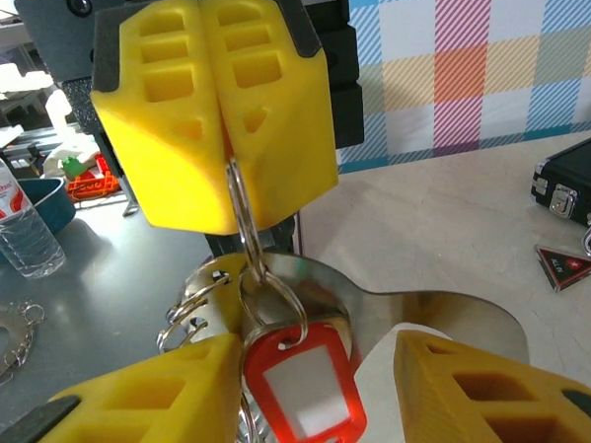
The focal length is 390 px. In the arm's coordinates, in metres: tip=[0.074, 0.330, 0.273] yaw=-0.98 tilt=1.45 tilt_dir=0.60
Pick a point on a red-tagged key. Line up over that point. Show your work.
Red-tagged key: pixel (303, 389)
Going straight down, the gripper lands at: (317, 353)
Offset right in the picture ≈ -0.005 m
Offset up in the picture ≈ -0.004 m
Picture right, in the arm's axes = (cos(yaw), sin(yaw)) = (cos(-0.98), sin(-0.98)) = (0.557, -0.830)
Picture up, in the arm's axes = (-sin(yaw), cos(yaw)) = (0.830, 0.557)
Move = offset right · picture right + offset up · picture up = -0.005 · (0.557, -0.830) + (-0.004) · (0.830, 0.557) = (-0.006, 0.002) m
New position = tip + move = (0.074, 0.330) + (-0.006, 0.002) = (0.068, 0.332) m
Distance to move = √((-0.006)² + 0.002²) = 0.006 m
Lined up before the move (within 0.02 m)? 0.006 < 0.02, so yes
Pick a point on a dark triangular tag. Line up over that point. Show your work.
Dark triangular tag: pixel (564, 269)
Going straight down, the gripper lands at: (317, 353)
Offset right in the picture ≈ 0.243 m
Offset up in the picture ≈ 0.257 m
Picture right, in the arm's axes = (cos(yaw), sin(yaw)) = (cos(-0.98), sin(-0.98)) = (0.557, -0.830)
Picture up, in the arm's axes = (-sin(yaw), cos(yaw)) = (0.830, 0.557)
Move = offset right · picture right + offset up · picture up = 0.243 · (0.557, -0.830) + 0.257 · (0.830, 0.557) = (0.349, -0.059) m
New position = tip + move = (0.074, 0.330) + (0.349, -0.059) = (0.423, 0.271) m
Distance to move = √(0.349² + (-0.059)²) = 0.354 m
Lined up before the move (within 0.02 m)? 0.354 ≥ 0.02, so no
